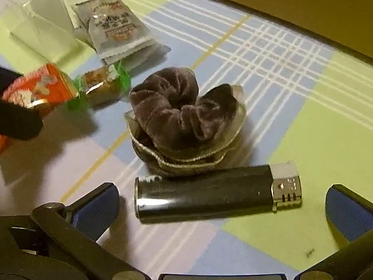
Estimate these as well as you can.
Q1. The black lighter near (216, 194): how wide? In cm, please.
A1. 2.3 cm wide.

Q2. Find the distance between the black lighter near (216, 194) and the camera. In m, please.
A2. I'd say 0.148 m.

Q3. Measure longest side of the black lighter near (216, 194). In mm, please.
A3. Around 81 mm, longest side.

